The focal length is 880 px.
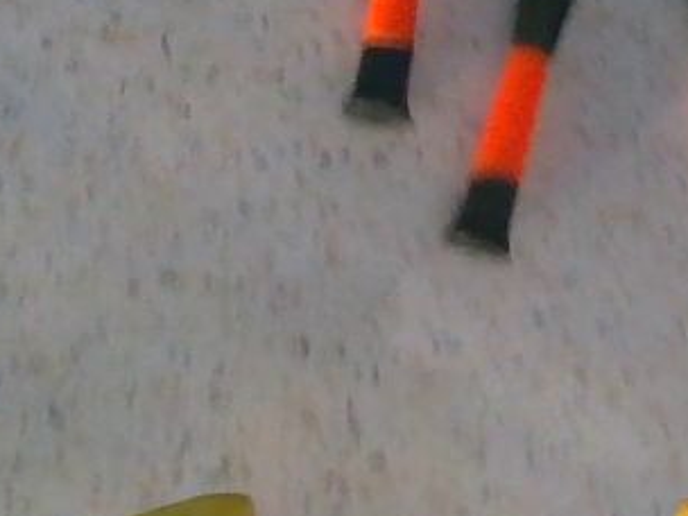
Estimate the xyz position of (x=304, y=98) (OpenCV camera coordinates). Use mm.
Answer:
(-9, -37, 207)

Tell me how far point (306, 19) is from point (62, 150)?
0.206 feet

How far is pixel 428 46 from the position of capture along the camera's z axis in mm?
208

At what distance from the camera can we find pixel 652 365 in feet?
0.674

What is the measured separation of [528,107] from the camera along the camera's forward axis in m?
0.198

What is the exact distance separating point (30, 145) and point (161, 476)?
7.9cm

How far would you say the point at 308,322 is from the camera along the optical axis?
20.4cm

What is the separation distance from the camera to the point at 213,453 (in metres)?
0.202

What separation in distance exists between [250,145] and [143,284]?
39mm

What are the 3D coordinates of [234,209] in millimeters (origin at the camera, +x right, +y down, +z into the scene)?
(-24, -11, 205)

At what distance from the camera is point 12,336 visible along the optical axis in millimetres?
203

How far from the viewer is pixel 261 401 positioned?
0.203 m

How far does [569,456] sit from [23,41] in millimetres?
157

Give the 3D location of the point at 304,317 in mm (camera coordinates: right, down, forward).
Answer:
(-9, 13, 204)

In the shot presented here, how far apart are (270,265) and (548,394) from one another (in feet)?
0.234

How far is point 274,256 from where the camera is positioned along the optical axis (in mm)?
205

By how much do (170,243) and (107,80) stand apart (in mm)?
40

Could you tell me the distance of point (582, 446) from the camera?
20.4 cm
